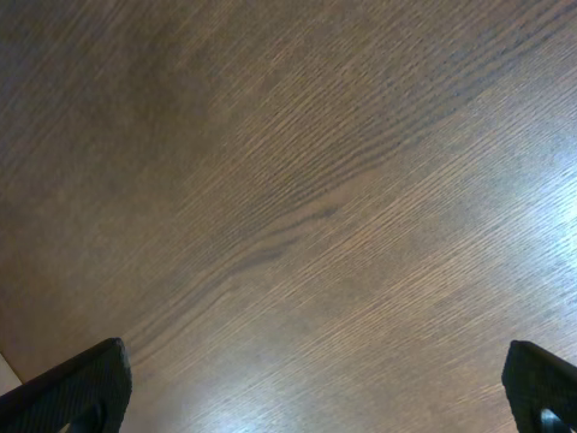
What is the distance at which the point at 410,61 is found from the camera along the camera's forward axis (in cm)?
22.4

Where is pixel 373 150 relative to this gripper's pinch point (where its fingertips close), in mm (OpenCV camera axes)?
(47, -76, 150)

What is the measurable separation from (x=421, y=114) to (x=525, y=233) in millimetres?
104

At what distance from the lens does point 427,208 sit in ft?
0.817

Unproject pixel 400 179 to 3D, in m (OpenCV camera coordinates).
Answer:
(0.073, -0.024, 0.247)

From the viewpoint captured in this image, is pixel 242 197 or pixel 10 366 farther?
pixel 10 366

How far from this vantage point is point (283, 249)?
0.279m

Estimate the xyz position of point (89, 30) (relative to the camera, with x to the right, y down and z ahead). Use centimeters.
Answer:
(-12.6, -11.9, 25.7)

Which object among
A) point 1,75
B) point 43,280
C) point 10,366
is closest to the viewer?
point 1,75

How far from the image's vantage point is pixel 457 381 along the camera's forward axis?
11.22 inches

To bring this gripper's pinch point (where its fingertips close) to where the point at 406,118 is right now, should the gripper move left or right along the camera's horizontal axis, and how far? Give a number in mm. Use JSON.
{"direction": "right", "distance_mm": 65}

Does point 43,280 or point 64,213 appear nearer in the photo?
point 64,213

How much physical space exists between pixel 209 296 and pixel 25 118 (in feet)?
0.592

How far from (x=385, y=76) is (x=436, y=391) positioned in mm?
234

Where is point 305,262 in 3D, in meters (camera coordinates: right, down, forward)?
(0.013, 0.033, 0.279)

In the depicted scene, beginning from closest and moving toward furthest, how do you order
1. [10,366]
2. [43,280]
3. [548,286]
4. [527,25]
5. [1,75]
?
1. [527,25]
2. [548,286]
3. [1,75]
4. [43,280]
5. [10,366]

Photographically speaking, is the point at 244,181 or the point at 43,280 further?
the point at 43,280

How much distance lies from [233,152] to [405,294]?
154 millimetres

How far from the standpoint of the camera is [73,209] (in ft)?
0.995

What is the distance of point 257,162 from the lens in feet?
0.862

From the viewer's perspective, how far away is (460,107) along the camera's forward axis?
0.740 ft

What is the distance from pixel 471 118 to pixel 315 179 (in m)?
0.104

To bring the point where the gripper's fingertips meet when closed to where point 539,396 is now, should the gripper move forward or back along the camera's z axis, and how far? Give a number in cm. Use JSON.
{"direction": "back", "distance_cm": 1.8}

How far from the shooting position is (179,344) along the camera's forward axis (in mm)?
325

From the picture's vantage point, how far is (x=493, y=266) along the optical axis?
9.91 inches

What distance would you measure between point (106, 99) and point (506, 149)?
0.261m

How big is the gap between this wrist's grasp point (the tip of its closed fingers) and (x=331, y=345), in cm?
21.4
